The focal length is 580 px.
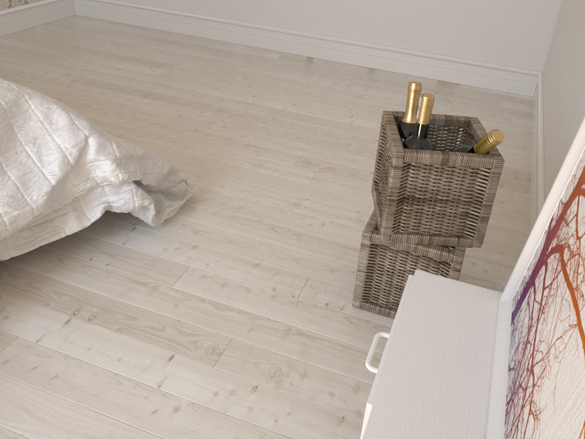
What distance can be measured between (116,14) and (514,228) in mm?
3289

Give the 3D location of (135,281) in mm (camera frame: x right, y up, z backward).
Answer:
(-470, -184, -1770)

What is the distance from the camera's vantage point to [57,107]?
1.72 metres

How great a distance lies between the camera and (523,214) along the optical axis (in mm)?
2235

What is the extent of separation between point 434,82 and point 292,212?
180 cm

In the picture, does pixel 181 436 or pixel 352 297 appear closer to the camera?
pixel 181 436

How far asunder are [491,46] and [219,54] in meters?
1.70

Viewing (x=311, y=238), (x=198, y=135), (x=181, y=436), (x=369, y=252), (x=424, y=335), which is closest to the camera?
(x=424, y=335)

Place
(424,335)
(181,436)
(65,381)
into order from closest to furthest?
(424,335)
(181,436)
(65,381)

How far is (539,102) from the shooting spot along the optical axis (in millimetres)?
2878

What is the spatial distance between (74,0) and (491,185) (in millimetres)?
3828

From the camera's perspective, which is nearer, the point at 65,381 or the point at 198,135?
the point at 65,381

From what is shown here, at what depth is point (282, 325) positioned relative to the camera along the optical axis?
64.9 inches

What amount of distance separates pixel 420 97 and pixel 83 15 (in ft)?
11.9

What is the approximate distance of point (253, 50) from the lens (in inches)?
150

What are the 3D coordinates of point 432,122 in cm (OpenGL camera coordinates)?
(40, 28, -162)

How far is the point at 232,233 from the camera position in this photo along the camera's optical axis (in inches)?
79.1

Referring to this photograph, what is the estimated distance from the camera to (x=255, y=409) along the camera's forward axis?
1410 millimetres

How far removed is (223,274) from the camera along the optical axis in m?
1.82

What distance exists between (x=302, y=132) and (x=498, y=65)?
1426 millimetres

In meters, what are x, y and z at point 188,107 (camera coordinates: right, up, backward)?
(-0.53, 0.57, -2.92)

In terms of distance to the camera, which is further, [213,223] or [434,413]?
[213,223]

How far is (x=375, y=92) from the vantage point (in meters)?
3.28
